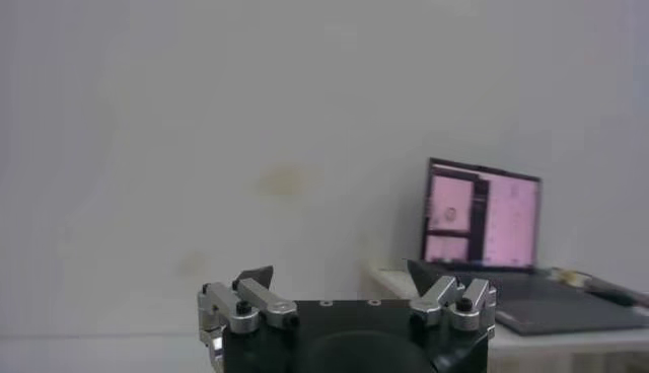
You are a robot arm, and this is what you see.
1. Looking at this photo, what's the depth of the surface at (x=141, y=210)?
approx. 24.8 in
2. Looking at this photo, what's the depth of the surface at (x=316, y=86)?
approx. 28.5 in
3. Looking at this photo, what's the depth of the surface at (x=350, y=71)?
approx. 29.3 in
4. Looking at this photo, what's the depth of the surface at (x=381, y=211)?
approx. 31.0 in
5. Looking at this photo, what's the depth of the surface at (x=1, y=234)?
approx. 22.3 in
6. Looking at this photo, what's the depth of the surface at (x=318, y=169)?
approx. 28.9 in
